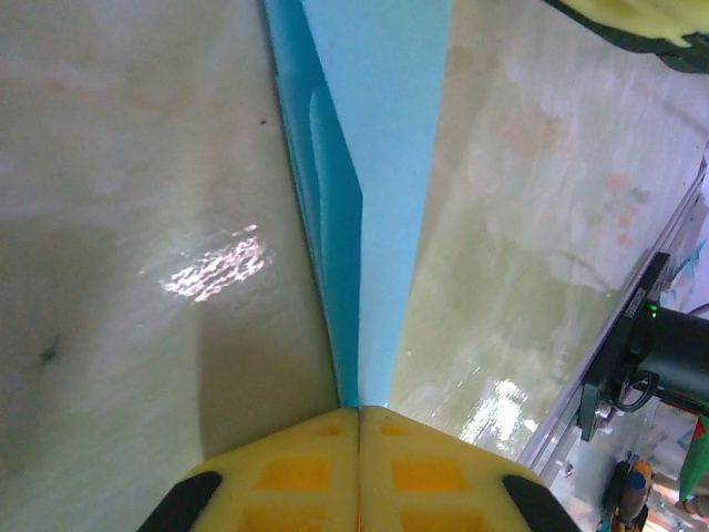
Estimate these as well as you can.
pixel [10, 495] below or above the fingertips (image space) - Below.
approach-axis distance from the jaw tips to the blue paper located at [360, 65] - 0.5 cm.
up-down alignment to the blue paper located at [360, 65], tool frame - Up by 6.7 cm.
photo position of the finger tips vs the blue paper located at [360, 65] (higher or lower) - Lower.
